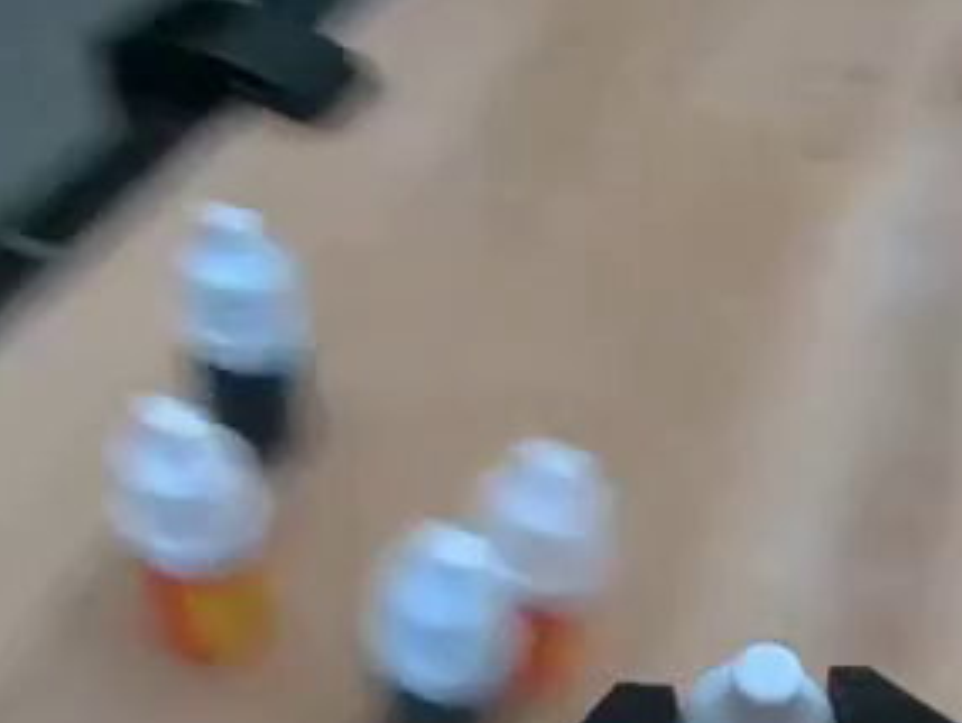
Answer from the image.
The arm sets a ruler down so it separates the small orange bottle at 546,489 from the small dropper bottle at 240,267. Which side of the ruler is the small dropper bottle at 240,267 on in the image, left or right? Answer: left
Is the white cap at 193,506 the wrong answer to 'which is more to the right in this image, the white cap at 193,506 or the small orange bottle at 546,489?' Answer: yes
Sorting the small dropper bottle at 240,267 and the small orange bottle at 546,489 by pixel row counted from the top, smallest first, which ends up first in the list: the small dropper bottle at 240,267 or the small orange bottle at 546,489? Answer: the small dropper bottle
